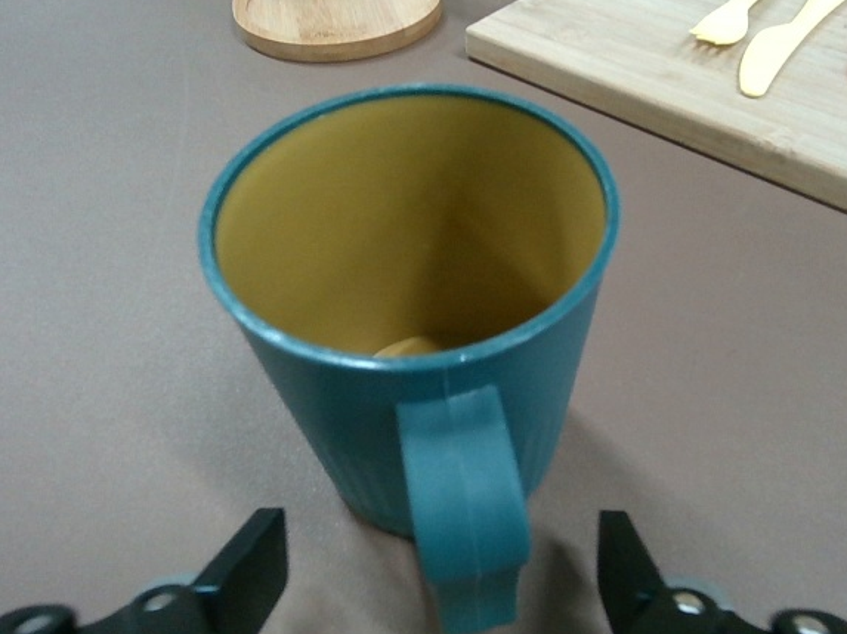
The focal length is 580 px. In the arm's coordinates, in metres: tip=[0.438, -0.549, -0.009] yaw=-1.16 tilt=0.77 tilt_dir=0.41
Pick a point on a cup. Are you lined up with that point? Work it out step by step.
Cup: pixel (408, 238)
Where the gripper would land if it went straight down: (441, 546)
Gap right in the image ≈ -0.008 m
Gap up in the image ≈ 0.073 m
Image right, in the arm's axes = (cos(yaw), sin(yaw)) = (cos(-1.16), sin(-1.16)) = (0.399, -0.917)
Image up, in the arm's axes = (-sin(yaw), cos(yaw)) = (0.917, 0.399)
Move = gap right × image right + gap up × image up = -0.008 × (0.399, -0.917) + 0.073 × (0.917, 0.399) = (0.064, 0.036) m
New position = tip + move = (0.438, -0.549) + (0.064, 0.036) = (0.502, -0.513) m
Distance to move = √(0.064² + 0.036²) = 0.073 m
Lined up (within 0.02 m)? 0.073 ≥ 0.02, so no
